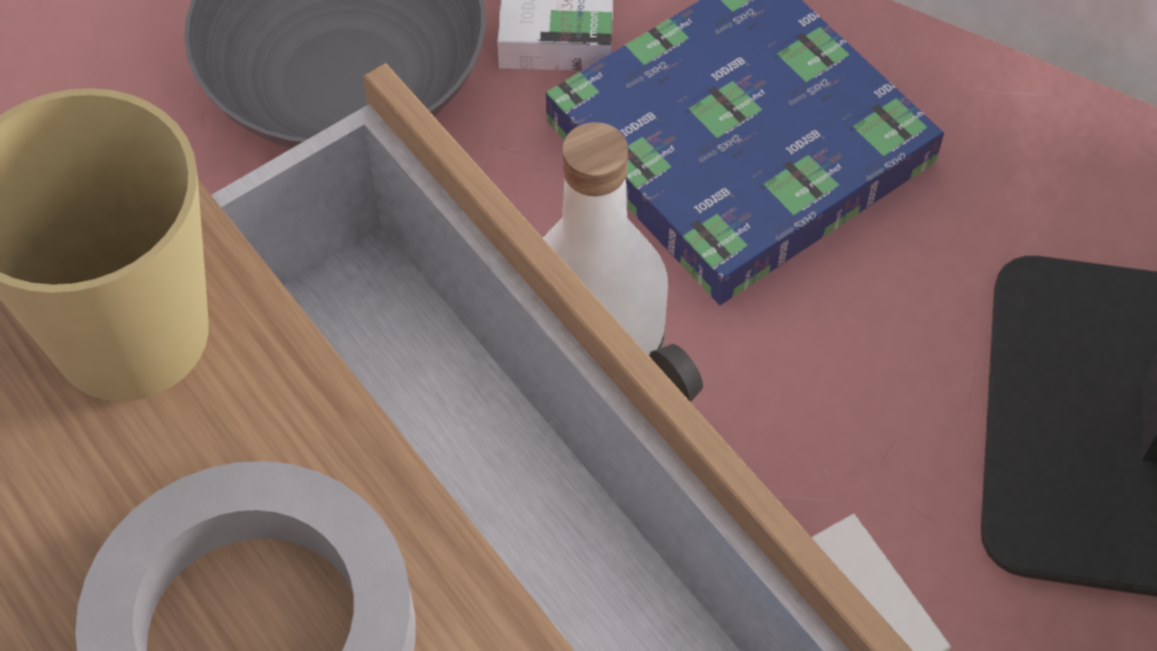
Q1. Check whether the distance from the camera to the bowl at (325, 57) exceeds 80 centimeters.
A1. Yep

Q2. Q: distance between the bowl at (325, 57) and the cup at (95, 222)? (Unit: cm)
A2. ~57.2 centimeters

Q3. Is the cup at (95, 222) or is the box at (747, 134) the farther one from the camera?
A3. The box

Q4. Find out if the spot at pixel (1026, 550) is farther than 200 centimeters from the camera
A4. Nope

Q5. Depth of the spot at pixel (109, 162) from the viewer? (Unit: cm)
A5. ~68.9 centimeters

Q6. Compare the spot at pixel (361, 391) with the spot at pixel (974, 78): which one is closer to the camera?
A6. The spot at pixel (361, 391)

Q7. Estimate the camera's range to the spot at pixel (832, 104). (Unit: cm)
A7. ~120.8 centimeters

